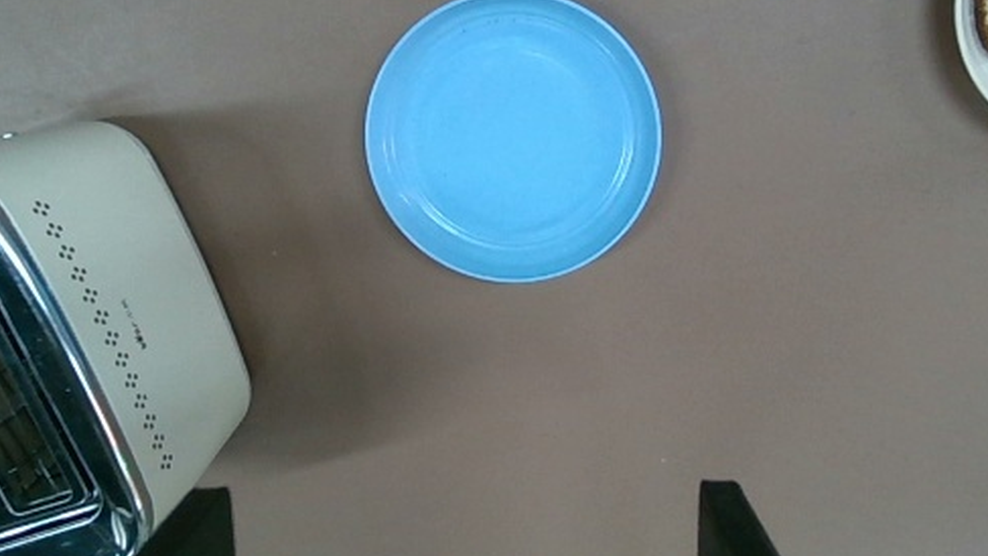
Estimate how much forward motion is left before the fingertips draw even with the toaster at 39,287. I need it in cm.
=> I'd say 22.9 cm.
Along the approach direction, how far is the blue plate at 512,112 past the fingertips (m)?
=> About 0.383 m along the axis.
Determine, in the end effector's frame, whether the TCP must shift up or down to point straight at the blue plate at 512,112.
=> Go up.
